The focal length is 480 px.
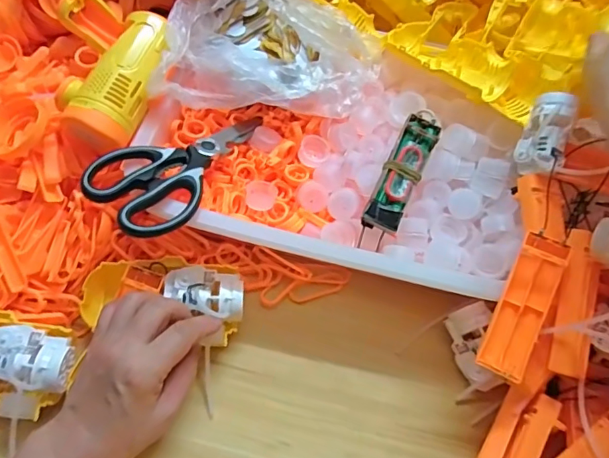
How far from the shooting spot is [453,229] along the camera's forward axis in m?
0.438

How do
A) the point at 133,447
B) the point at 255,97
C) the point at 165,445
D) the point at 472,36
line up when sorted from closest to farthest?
the point at 133,447 < the point at 165,445 < the point at 255,97 < the point at 472,36

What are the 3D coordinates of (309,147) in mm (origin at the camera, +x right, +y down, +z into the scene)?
(5, -81, 462)

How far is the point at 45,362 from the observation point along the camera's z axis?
1.199 feet

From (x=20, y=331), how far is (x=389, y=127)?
1.230 feet

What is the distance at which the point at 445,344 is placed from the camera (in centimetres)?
45.1

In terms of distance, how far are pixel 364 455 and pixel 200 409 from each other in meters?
0.136

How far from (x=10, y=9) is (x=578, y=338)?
600 millimetres

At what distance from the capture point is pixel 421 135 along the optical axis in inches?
16.97

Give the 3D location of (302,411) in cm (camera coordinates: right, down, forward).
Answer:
(-0.2, 14.9, 41.2)

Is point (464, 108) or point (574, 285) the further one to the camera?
point (464, 108)

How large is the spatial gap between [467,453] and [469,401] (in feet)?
0.134

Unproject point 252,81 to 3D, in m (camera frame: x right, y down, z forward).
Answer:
(-0.048, -0.136, 0.427)

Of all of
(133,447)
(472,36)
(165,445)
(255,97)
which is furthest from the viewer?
(472,36)

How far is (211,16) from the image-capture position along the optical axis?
46.7cm

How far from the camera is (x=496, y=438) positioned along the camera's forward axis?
39.3 cm

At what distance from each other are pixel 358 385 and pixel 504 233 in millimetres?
182

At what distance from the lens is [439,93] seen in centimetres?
49.6

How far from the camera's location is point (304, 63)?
1.494ft

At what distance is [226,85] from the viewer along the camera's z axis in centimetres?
44.4

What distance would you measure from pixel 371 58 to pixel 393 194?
15.3cm

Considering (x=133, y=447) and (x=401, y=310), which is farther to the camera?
(x=401, y=310)
